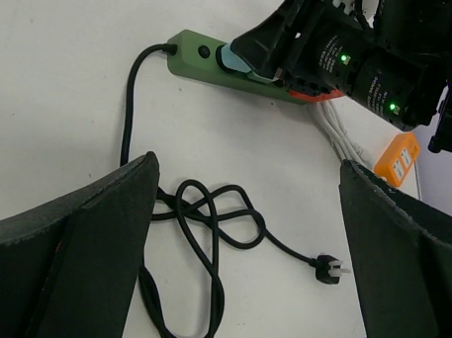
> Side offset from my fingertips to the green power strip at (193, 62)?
75 mm to the left
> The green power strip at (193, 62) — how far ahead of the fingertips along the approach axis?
242 mm
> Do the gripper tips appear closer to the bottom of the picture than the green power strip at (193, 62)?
yes
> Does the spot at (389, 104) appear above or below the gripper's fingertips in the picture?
above
